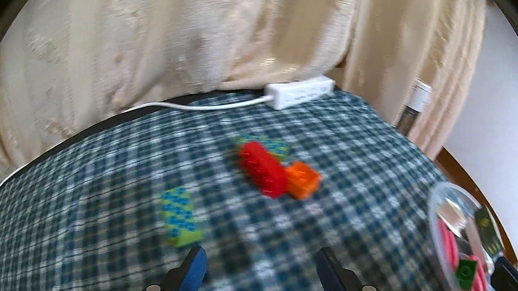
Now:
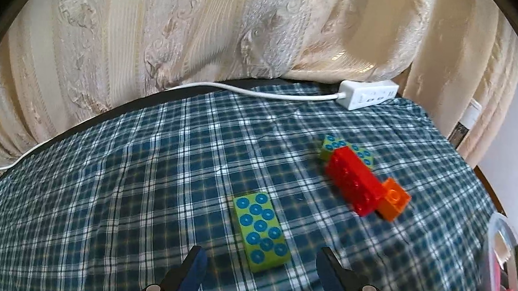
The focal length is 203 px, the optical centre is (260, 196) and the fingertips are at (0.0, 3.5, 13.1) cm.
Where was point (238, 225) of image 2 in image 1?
[166, 213]
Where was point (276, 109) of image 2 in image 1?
[208, 118]
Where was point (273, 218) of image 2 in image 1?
[188, 204]
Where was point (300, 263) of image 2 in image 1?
[214, 238]
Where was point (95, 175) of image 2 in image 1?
[66, 189]
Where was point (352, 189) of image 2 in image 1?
[257, 175]
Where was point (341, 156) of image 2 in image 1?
[249, 149]
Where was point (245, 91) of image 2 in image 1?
[183, 106]
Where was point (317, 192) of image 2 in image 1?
[232, 183]
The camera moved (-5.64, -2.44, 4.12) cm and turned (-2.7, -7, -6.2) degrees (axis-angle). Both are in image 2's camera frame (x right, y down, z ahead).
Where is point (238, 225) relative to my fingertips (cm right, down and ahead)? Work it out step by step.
Same point in image 1: (166, 213)
Lens distortion: too large to triangulate
Estimated depth ~ 16.5 cm
Right of the camera = (x - centre x) * depth / focal length = (238 - 260) * 16.5 / 203 = -1.8 cm
Down from the camera = (y - centre y) * depth / focal length = (225 - 196) * 16.5 / 203 = 2.4 cm
Offset = (right, down, depth) - fingertips = (-1.8, 2.4, 16.5) - (0.0, 3.5, 13.1) = (-1.8, -1.1, 3.4) cm
Between the fingers? no
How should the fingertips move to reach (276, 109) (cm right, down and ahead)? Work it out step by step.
Same point in image 1: (208, 118)
Lens distortion: too large to triangulate
Estimated depth ~ 27.3 cm
Right of the camera ~ 2.4 cm
Down from the camera ~ -12.5 cm
Offset = (right, down, depth) - fingertips = (2.4, -12.5, 27.3) - (0.0, 3.5, 13.1) = (2.4, -16.0, 14.2) cm
Between the fingers? no
